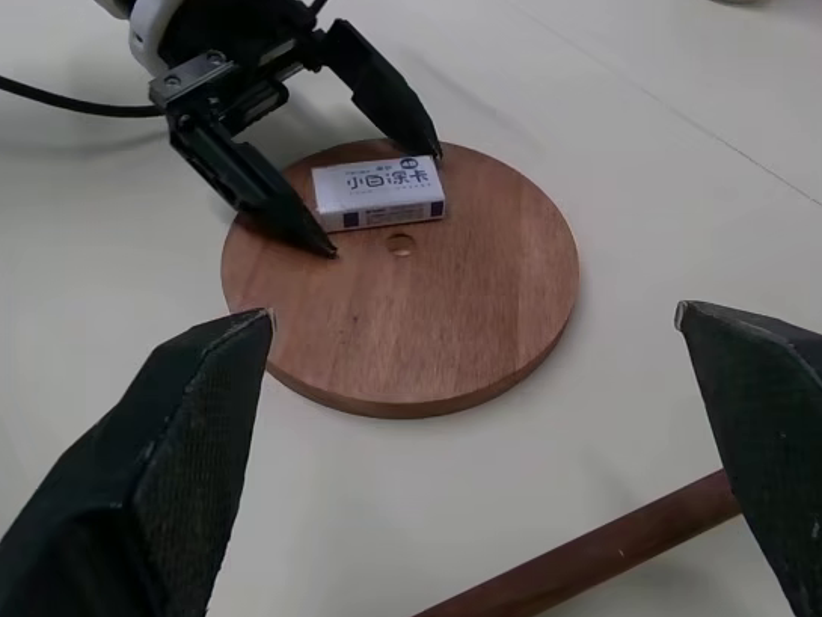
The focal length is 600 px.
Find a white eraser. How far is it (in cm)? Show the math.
Pixel: (365, 195)
Edge pixels: (315, 200), (441, 186)
Apparent size = √((441 − 315)² + (200 − 186)²) = 127 px
True size ≈ 5.1 cm
Distance from the camera = focal length × true size ÷ apparent size = 600 × 5.1 ÷ 127 = 24.1 cm
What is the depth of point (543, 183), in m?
0.289
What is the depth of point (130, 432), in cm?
6.3
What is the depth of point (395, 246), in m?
0.241
